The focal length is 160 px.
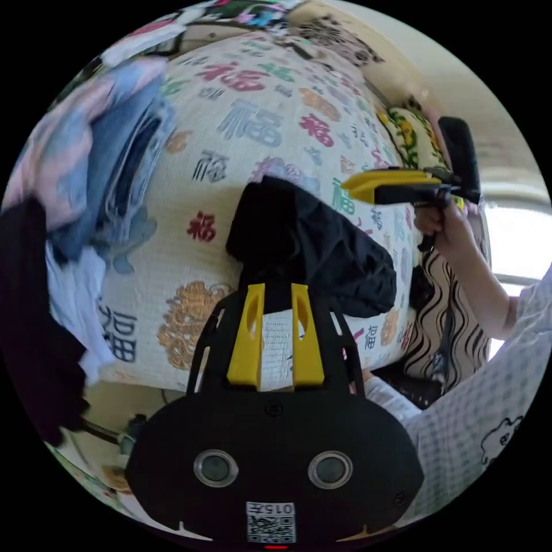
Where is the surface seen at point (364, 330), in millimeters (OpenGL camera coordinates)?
(320, -181, -529)

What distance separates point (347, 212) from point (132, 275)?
0.553 metres

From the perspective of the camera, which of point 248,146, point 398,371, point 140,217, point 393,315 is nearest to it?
point 140,217

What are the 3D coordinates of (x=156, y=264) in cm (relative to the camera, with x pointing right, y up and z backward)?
(-20.9, 3.0, -23.1)

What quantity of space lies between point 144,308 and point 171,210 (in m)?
0.180

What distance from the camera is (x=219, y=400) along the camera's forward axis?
0.048m

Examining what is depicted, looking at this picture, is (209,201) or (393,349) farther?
(393,349)

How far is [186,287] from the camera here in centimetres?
26.1

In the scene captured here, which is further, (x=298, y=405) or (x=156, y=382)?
(x=156, y=382)

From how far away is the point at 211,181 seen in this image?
0.855 ft

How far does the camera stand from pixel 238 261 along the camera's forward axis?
303 mm

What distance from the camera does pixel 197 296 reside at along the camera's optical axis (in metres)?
0.273

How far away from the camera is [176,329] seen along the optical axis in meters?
0.253

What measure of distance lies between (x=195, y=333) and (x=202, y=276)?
0.108 metres

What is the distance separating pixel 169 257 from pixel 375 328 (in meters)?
0.718

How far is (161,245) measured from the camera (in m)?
0.233

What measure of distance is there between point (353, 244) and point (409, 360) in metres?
1.158

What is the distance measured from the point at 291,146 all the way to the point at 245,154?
0.469 feet

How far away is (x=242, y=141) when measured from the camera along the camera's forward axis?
27.7 centimetres

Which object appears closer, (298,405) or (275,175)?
(298,405)

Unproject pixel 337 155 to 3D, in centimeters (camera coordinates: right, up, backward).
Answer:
(19.8, 41.8, -41.7)

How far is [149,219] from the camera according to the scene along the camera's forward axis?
0.716 feet

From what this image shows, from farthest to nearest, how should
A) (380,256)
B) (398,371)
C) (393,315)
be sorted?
(398,371) → (393,315) → (380,256)
